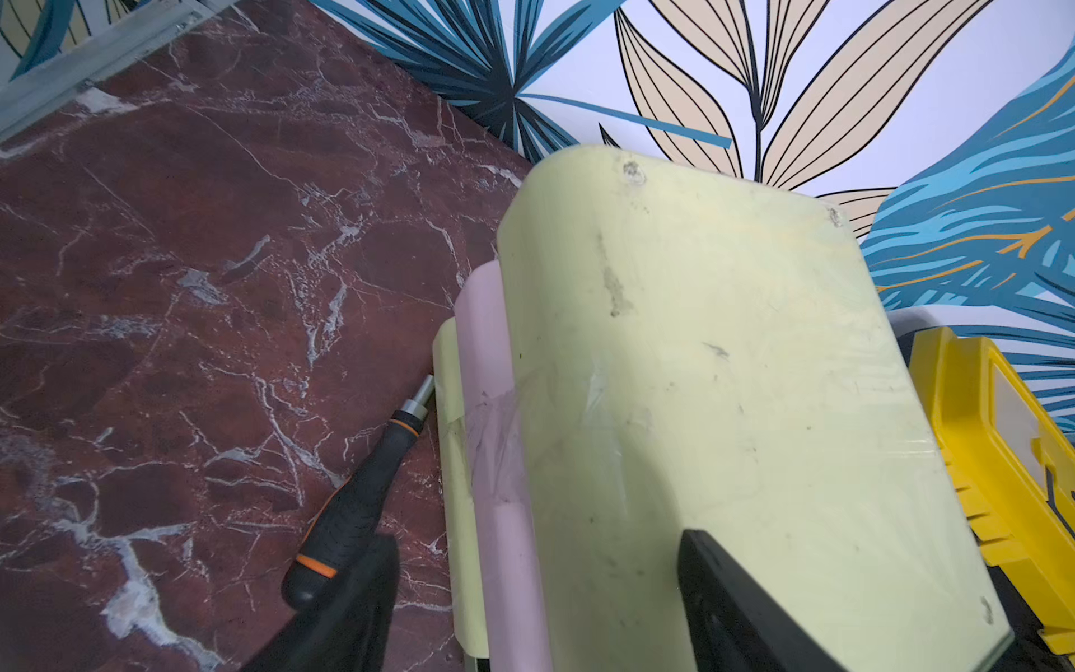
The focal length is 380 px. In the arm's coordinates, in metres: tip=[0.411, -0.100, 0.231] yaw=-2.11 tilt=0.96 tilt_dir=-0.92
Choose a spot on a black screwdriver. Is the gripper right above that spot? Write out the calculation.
Black screwdriver: pixel (360, 499)
Going straight down, the gripper lands at: (396, 520)
Offset right in the image ~ -0.028 m
Offset up in the image ~ 0.012 m
Image right, in the arm's axes = (cos(yaw), sin(yaw)) = (cos(-2.11), sin(-2.11)) = (-0.513, -0.858)
Image up, in the arm's axes = (-sin(yaw), cos(yaw)) = (0.858, -0.513)
Move = offset right * image right + offset up * image up = -0.028 * (-0.513, -0.858) + 0.012 * (0.858, -0.513) = (0.025, 0.018) m
New position = tip + move = (0.411, -0.100) + (0.025, 0.018) = (0.436, -0.082) m
Length of the move = sqrt(0.025**2 + 0.018**2) = 0.031 m
Lined up (within 0.02 m)? 0.031 >= 0.02, so no
